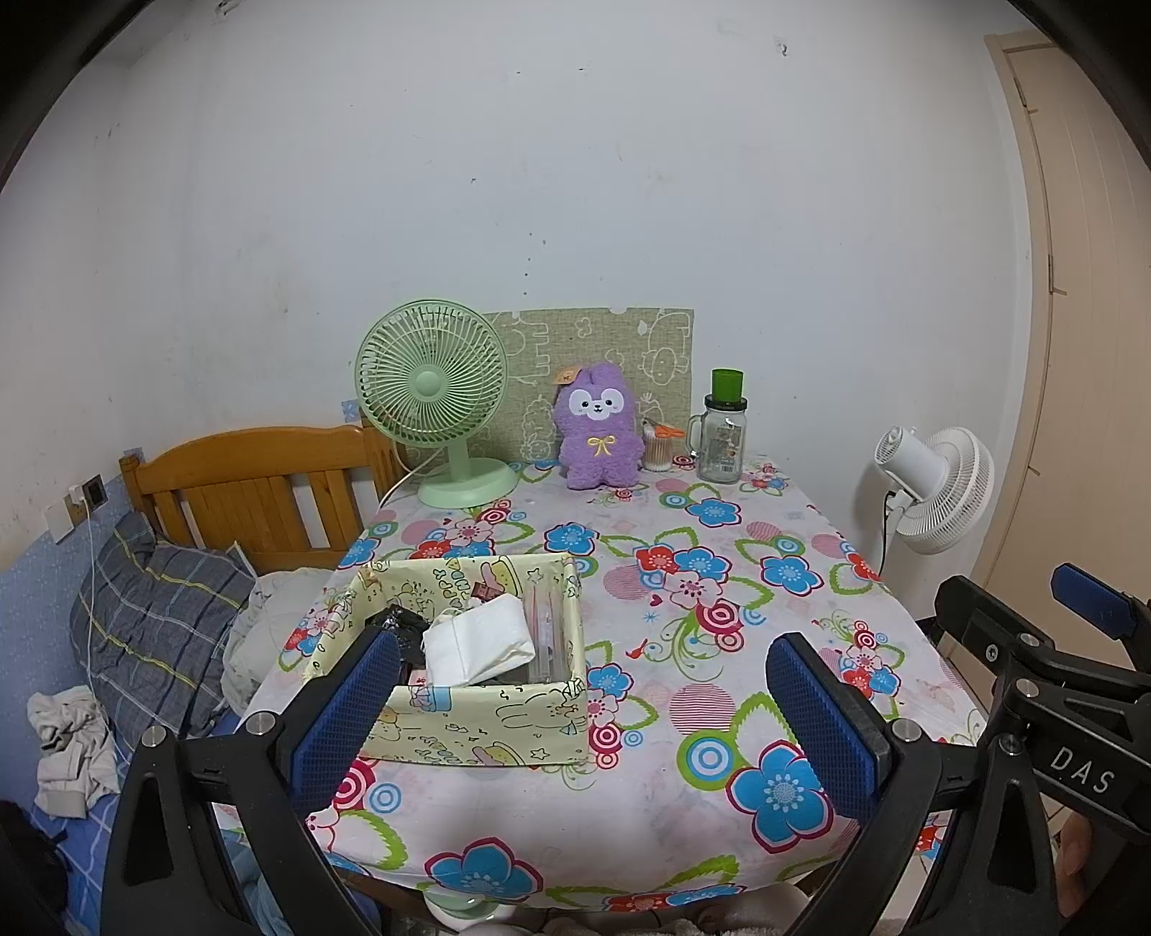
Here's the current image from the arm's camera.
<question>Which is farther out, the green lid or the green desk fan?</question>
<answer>green lid</answer>
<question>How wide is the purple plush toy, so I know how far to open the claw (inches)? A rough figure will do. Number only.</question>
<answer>5</answer>
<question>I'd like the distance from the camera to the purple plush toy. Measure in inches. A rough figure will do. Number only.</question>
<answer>28</answer>
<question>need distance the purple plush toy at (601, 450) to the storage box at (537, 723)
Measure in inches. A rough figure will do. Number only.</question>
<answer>20</answer>
